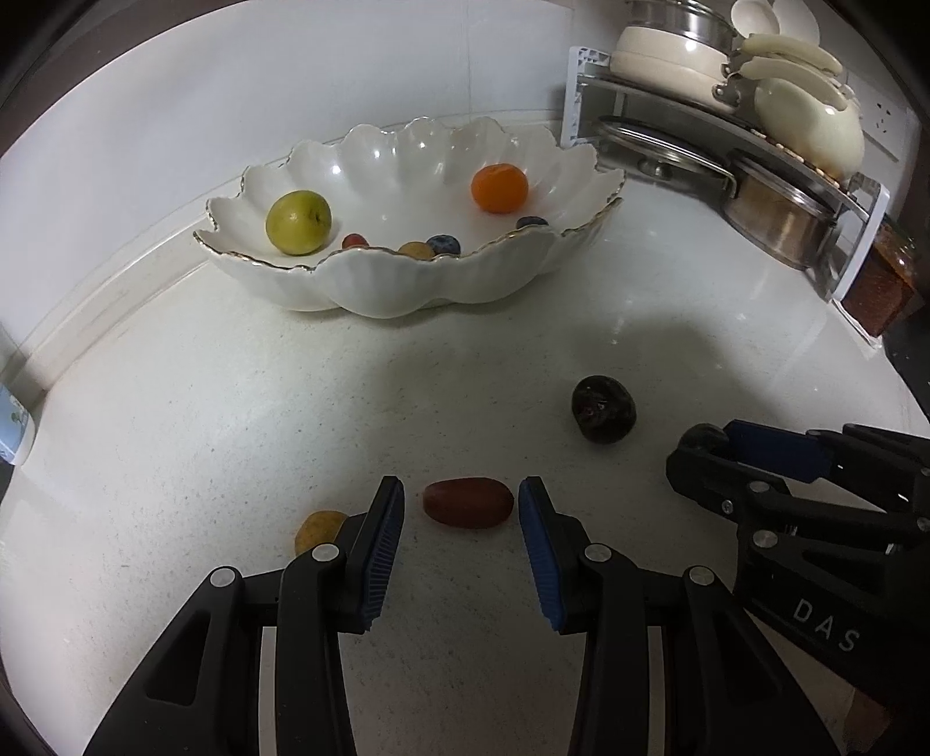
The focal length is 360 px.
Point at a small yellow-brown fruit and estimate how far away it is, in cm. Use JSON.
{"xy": [316, 527], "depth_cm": 10.8}
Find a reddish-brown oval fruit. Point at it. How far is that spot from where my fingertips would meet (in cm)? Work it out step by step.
Where the fingertips would meet: pixel (460, 487), depth ≈ 13.1 cm
Reddish-brown oval fruit: pixel (468, 503), depth ≈ 12.1 cm
Ahead = object depth - fingertip depth = 12.1 - 13.1 = -1.0 cm
Right of the fingertips ≈ 0.3 cm
Down from the fingertips ≈ 0.3 cm
Total distance = √(ahead² + right² + down²) = √((-1.0)² + 0.3² + 0.3²) = 1.1 cm
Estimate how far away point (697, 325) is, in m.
0.194
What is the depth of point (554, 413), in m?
0.158
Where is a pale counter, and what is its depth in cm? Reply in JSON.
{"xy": [203, 407], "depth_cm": 16.3}
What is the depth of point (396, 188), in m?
0.289
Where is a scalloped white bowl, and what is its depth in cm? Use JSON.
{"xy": [406, 280], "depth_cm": 13.2}
